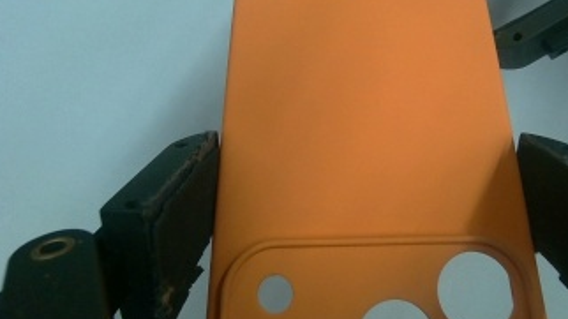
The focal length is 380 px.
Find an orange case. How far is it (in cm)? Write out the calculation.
Location: (371, 178)
Edge pixels: (223, 130), (510, 130)
Apparent size = 510 - 223 = 287 px
Physical size ≈ 6.5 cm
Distance from the camera = focal length × physical size / apparent size = 380 × 6.5 / 287 = 8.6 cm
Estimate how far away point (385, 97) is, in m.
0.089
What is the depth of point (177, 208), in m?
0.066
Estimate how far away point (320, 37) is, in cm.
9.5
